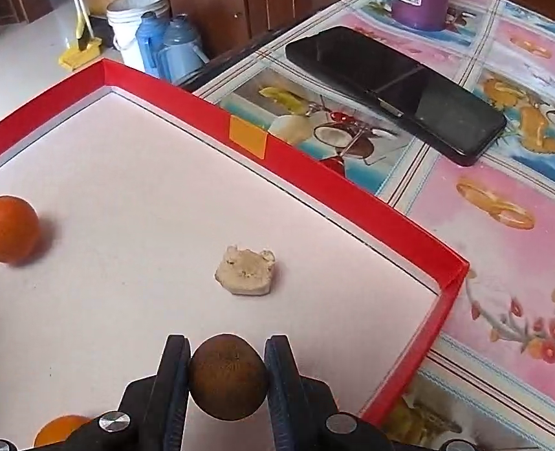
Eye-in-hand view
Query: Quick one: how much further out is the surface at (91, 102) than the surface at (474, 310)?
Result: Depth difference is 80 mm.
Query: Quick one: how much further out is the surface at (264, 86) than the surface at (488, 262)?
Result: Depth difference is 89 mm.
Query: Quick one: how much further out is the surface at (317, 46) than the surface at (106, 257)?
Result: Depth difference is 123 mm.
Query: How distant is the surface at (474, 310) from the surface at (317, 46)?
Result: roughly 231 mm
